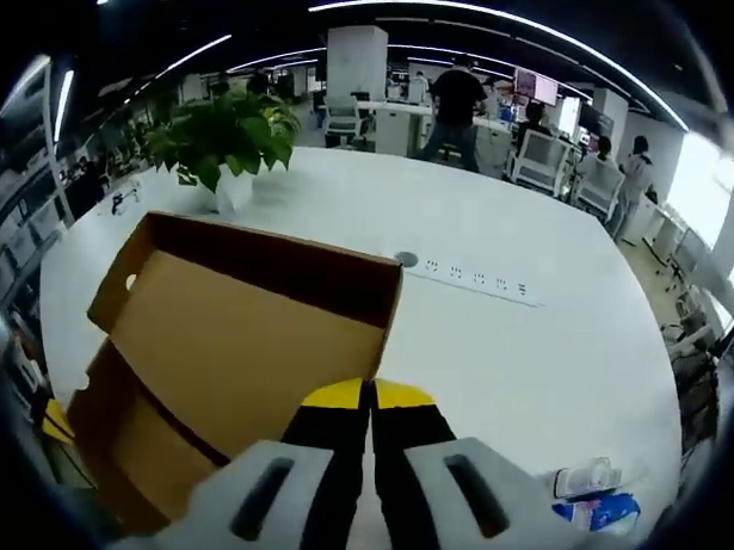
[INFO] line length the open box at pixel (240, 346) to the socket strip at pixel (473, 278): 359 millimetres
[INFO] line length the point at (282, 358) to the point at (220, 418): 68 millimetres
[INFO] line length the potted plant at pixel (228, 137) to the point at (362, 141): 2955 millimetres
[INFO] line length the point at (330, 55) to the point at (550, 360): 5923 millimetres
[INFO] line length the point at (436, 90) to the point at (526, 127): 983 millimetres
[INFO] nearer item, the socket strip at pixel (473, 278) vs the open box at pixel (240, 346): The open box
